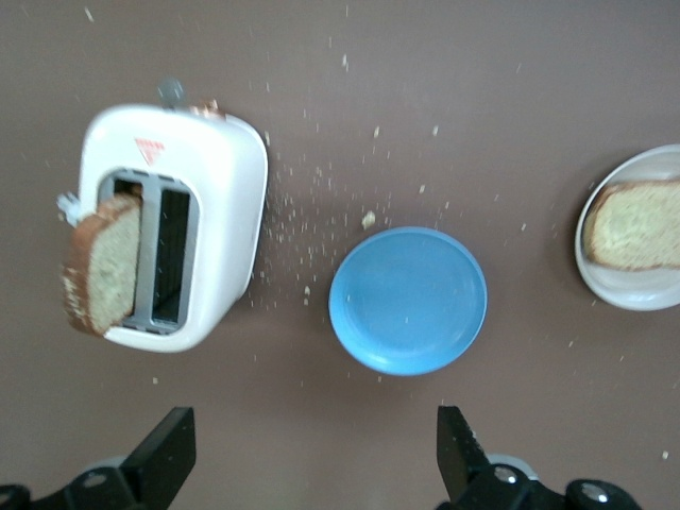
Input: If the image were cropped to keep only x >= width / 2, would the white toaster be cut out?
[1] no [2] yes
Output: 2
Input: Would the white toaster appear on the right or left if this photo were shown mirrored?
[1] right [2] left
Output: 1
